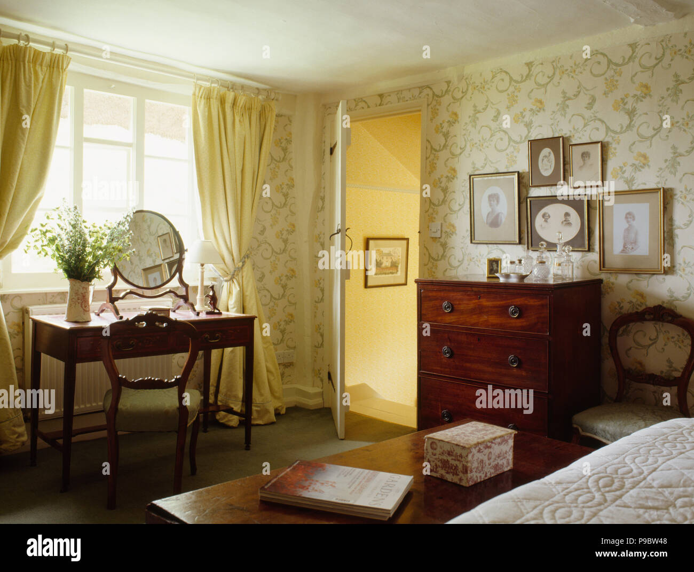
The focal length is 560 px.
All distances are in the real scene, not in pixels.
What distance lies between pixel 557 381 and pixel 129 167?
308 centimetres

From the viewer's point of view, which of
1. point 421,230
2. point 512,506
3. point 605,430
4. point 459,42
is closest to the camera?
point 512,506

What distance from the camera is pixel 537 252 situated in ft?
11.7

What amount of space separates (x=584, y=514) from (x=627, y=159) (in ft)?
9.29

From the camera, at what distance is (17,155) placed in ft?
10.6

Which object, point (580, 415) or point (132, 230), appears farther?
point (132, 230)

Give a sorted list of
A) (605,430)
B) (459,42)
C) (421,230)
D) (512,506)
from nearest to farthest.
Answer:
(512,506) < (605,430) < (459,42) < (421,230)

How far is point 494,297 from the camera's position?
2951mm

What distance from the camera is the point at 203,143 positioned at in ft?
13.4

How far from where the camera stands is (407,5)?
9.53 ft

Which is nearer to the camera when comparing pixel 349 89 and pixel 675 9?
pixel 675 9

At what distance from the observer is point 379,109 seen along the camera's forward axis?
14.3 feet

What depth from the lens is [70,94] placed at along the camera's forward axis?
11.9ft

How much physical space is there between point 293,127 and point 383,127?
0.89m

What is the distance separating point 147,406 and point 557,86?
2.98 metres

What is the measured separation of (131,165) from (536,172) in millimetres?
2724

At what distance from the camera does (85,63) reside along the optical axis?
3568 millimetres

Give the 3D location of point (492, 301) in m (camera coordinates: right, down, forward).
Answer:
(0.76, 0.08, 2.96)

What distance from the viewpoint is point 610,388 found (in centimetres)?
324

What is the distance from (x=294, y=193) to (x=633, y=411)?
3.06 m

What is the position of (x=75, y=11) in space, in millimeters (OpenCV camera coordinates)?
(-1473, -1486, 3057)

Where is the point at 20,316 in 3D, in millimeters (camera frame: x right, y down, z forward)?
(-1974, 184, 3414)

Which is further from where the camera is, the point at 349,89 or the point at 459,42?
the point at 349,89
